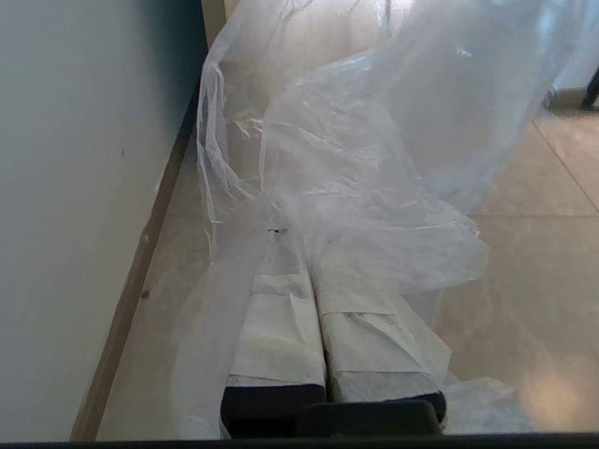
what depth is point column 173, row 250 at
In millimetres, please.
1034 mm.
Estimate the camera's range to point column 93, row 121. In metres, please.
0.715 m.
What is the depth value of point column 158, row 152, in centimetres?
109.5 cm.
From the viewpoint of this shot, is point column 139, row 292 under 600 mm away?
No.
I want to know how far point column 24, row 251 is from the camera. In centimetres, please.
52.4 cm.
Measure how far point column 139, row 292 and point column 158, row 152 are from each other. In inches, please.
15.7 in.
